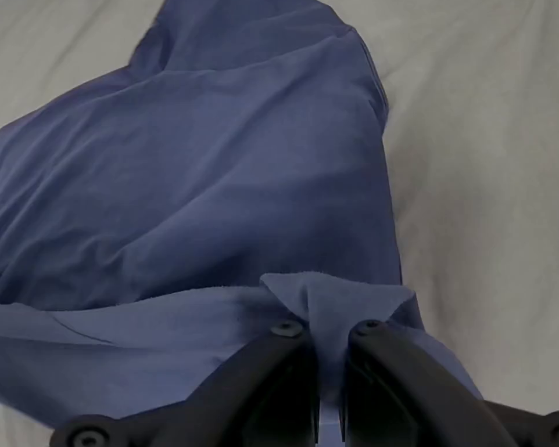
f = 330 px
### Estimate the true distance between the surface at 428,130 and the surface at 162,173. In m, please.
0.203 m

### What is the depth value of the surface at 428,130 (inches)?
8.2 in

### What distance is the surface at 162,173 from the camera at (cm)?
25.1 cm

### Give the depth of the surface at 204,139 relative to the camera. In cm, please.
25.0 cm

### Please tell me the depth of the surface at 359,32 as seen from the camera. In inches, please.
9.9 in

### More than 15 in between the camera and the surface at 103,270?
nope

